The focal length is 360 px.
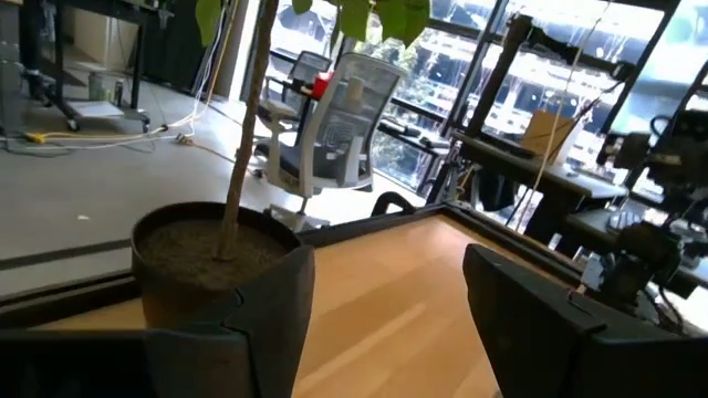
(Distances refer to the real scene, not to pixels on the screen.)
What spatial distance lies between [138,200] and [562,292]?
2.59m

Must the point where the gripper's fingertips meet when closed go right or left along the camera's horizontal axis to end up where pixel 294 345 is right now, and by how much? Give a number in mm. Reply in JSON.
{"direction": "left", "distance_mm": 25}

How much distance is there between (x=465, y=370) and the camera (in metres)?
0.38

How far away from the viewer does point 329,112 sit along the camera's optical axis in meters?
1.68

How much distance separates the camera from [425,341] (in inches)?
15.93

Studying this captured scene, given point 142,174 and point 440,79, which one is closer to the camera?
point 142,174

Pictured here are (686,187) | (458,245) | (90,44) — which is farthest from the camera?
(90,44)

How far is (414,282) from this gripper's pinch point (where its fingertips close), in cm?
42.4

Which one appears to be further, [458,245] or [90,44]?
[90,44]

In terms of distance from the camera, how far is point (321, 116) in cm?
166.6

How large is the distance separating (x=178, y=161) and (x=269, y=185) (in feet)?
2.55

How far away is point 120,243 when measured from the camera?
1.82m

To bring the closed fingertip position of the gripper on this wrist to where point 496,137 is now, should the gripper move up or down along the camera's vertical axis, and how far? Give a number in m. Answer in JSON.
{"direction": "up", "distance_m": 0.242}

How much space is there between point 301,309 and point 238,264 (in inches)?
8.11

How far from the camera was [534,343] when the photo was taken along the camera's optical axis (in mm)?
72

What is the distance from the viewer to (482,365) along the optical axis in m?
0.40

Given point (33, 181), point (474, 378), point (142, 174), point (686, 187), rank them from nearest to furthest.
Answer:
point (474, 378) < point (686, 187) < point (33, 181) < point (142, 174)

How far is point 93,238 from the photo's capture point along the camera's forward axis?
1.80 m

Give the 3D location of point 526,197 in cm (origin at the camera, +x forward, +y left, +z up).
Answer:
(110.5, -52.4, 1.7)

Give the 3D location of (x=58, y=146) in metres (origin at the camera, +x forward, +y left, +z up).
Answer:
(2.526, 2.132, 0.403)

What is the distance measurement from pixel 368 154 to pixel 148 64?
3602 mm

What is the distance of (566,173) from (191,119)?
3.77 metres

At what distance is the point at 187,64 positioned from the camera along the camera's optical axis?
4.26m

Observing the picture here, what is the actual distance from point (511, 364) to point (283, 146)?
1869mm

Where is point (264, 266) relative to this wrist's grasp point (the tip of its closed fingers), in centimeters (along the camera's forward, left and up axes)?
(17.9, 8.4, -3.3)

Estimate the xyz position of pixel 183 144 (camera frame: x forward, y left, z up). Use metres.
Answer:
(3.322, 1.620, 0.547)

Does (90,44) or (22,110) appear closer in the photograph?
(22,110)
